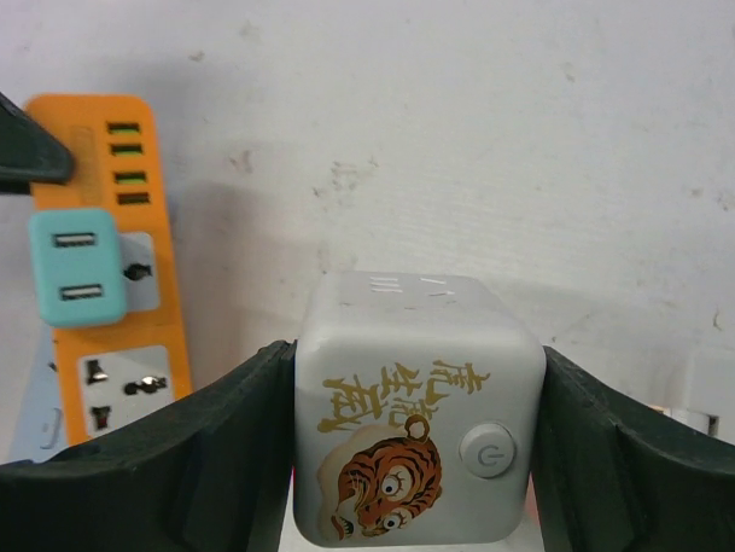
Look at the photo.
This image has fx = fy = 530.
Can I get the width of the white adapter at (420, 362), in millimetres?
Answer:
~53 millimetres.
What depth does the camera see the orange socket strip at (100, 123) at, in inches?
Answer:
~8.9 inches.
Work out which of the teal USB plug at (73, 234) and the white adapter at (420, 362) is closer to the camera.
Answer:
The white adapter.
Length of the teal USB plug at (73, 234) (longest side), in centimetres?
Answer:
~4.1 centimetres.
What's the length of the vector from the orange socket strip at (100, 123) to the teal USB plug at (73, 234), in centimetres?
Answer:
~7.4 centimetres.
